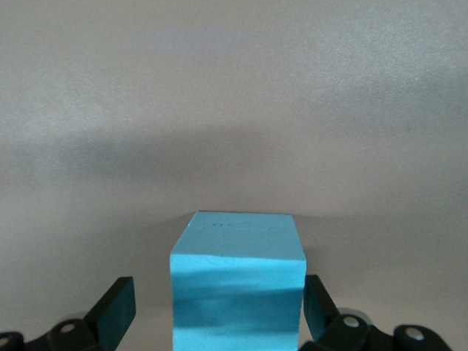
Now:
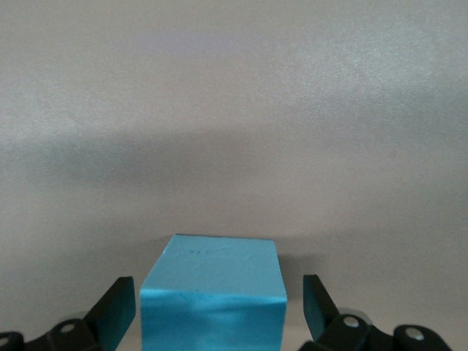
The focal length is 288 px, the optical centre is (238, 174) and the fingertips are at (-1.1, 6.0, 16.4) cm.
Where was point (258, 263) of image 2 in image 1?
[277, 233]
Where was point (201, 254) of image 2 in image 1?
[223, 226]
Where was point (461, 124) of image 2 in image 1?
out of view
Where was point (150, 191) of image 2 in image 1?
[167, 178]
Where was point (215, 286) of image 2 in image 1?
[239, 252]
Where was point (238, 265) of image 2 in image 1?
[259, 235]
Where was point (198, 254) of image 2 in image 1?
[220, 227]
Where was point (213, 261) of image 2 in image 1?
[236, 232]
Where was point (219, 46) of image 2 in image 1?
[225, 43]
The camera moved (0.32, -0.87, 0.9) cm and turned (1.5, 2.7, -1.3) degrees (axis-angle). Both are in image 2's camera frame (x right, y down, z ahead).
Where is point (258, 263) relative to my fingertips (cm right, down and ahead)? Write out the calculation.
Same point in image 1: (277, 233)
Lens distortion: small
Without the rotation = (277, 233) rotated by (-1.5, -2.7, 1.3) degrees = (262, 241)
Shift in y = 241 - 263 = -22 px
Pixels from centre = 241 - 174 = 67 px
Depth = (focal length · move down - pixels from centre · move ahead) / shift = (288 · (-0.87) - 67 · 0.9) / (-22) = (-250.56 - 60.3) / (-22) = -310.86 / (-22) = 14.1 cm
Right of the camera = (x - centre x) · depth / focal length = (258 - 238) · 14.1 / 288 = 1.0 cm
Down from the camera = (y - centre y) · depth / focal length = (263 - 174) · 14.1 / 288 = 4.4 cm
Offset = (right, down, depth) - fingertips = (1.0, 4.4, 14.1) - (-1.1, 6.0, 16.4) = (2.1, -1.6, -2.3) cm
Between the fingers? no
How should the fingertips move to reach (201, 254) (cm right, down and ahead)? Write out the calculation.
Same point in image 1: (223, 226)
Lens distortion: small
Without the rotation = (223, 226) rotated by (-1.5, -2.7, 1.3) degrees = (208, 234)
Shift in y = 234 - 254 = -20 px
Pixels from centre = 234 - 174 = 60 px
Depth = (focal length · move down - pixels from centre · move ahead) / shift = (288 · (-0.87) - 60 · 0.9) / (-20) = (-250.56 - 54) / (-20) = -304.56 / (-20) = 15.2 cm
Right of the camera = (x - centre x) · depth / focal length = (201 - 238) · 15.2 / 288 = -2.0 cm
Down from the camera = (y - centre y) · depth / focal length = (254 - 174) · 15.2 / 288 = 4.2 cm
Offset = (right, down, depth) - fingertips = (-2.0, 4.2, 15.2) - (-1.1, 6.0, 16.4) = (-0.9, -1.8, -1.2) cm
Between the fingers? no
